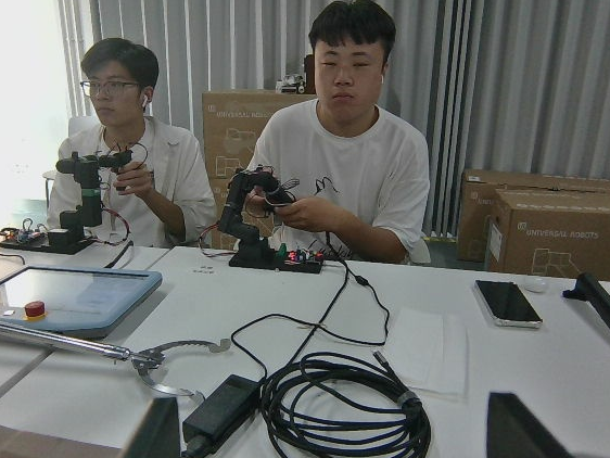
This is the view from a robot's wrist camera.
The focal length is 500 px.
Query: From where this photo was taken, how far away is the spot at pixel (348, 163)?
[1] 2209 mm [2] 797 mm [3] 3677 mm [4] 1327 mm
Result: [4] 1327 mm
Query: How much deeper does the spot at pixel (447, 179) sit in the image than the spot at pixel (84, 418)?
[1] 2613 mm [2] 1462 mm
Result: [1] 2613 mm
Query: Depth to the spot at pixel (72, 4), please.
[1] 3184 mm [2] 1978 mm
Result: [1] 3184 mm
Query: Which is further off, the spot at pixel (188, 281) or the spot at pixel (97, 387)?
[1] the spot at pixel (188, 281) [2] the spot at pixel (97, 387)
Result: [1] the spot at pixel (188, 281)
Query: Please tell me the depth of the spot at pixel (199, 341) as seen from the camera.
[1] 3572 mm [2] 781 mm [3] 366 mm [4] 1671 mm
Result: [2] 781 mm
